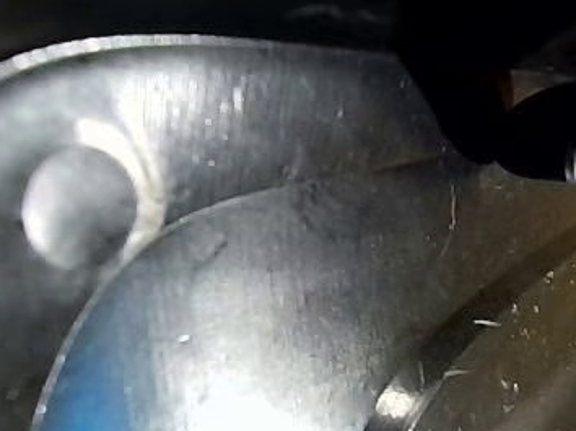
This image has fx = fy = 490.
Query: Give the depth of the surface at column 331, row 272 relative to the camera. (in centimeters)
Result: 9.4 cm.
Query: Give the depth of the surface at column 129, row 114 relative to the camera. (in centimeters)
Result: 8.3 cm.
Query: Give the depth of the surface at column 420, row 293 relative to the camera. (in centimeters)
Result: 10.3 cm.
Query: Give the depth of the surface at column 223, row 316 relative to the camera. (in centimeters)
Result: 8.5 cm.
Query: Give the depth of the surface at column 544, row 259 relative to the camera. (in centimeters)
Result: 12.1 cm.
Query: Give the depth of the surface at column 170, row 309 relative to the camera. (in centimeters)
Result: 8.2 cm.
